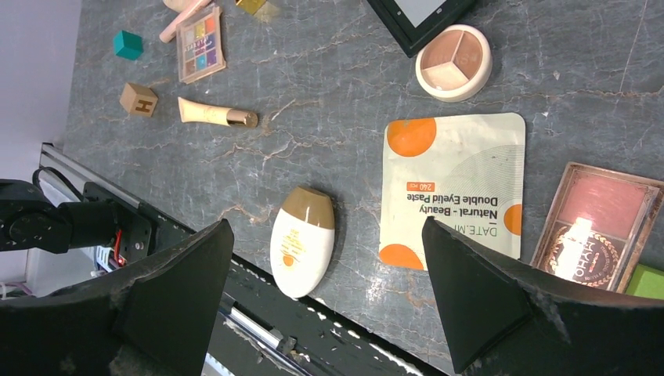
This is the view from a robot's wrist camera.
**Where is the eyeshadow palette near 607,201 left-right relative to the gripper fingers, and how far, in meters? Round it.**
right: 0.16 m

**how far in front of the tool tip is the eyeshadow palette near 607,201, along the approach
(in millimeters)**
34 mm

